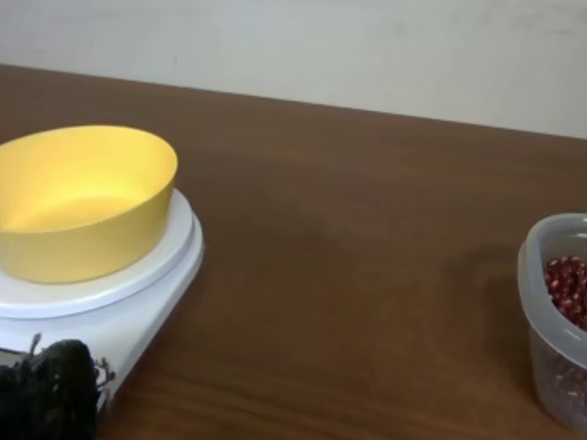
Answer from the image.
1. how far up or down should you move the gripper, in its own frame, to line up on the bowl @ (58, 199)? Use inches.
3.7in down.
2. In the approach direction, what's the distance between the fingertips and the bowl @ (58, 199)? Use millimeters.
247mm.
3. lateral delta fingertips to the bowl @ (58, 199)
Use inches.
8.0in to the left.
